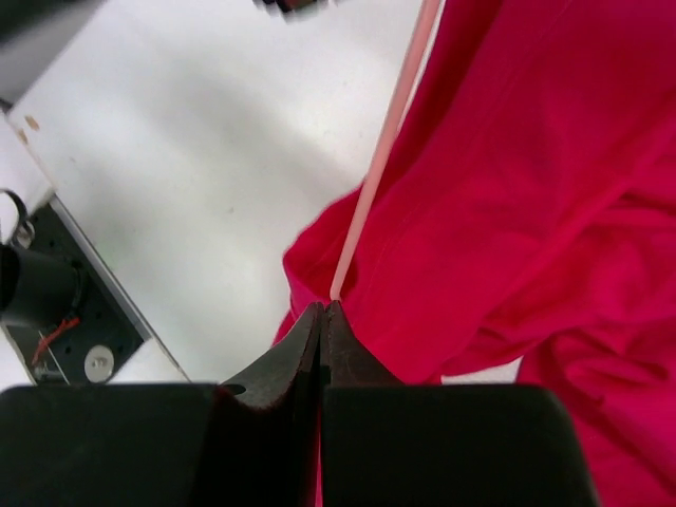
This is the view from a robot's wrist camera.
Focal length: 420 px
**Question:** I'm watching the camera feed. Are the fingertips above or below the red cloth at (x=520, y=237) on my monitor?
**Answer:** In the photo, the fingertips are below the red cloth at (x=520, y=237).

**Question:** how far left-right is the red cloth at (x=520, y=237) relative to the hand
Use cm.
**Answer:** 9.6 cm to the right, approximately.

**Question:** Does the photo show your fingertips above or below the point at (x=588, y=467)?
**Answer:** In the photo, the fingertips are above the point at (x=588, y=467).

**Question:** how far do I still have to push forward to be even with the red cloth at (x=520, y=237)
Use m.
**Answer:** The red cloth at (x=520, y=237): 0.060 m.

